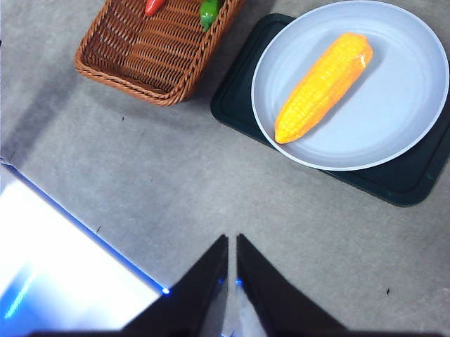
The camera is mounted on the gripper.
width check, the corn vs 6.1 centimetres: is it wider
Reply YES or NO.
NO
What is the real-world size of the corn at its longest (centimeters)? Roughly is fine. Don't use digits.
Fourteen centimetres
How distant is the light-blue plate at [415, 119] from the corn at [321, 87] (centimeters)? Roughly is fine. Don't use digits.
Ten centimetres
